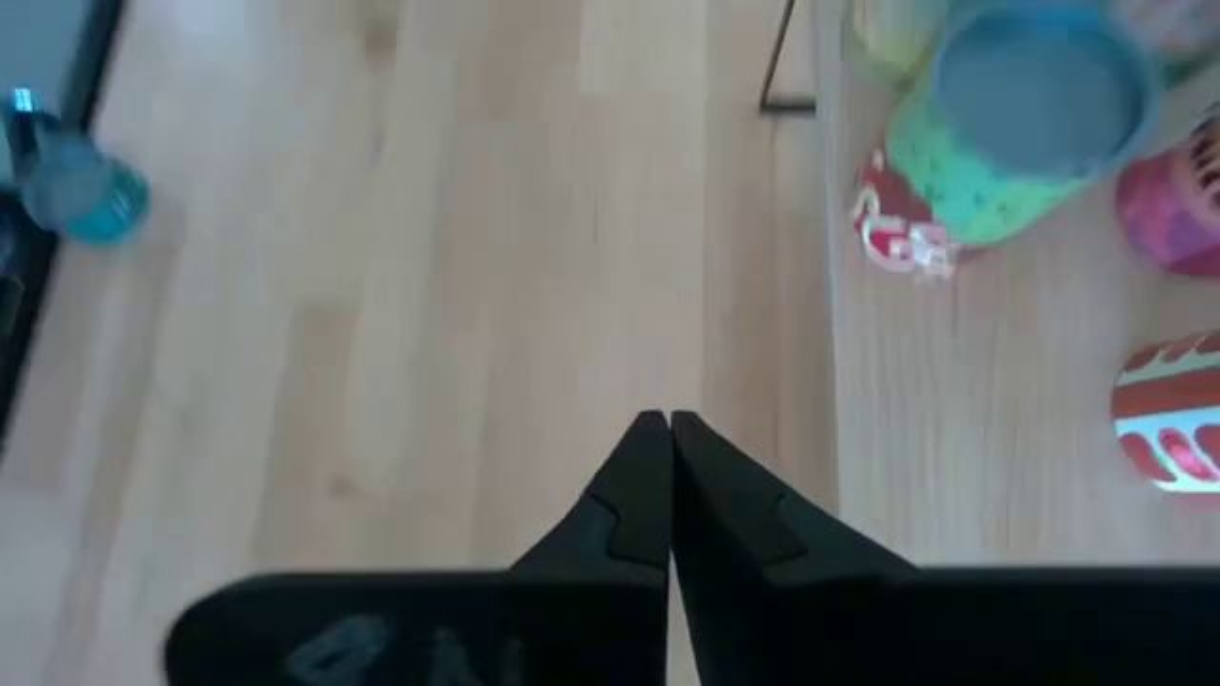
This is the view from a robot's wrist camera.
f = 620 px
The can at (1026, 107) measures 6 cm across.
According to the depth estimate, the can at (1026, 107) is 19 cm from the camera.
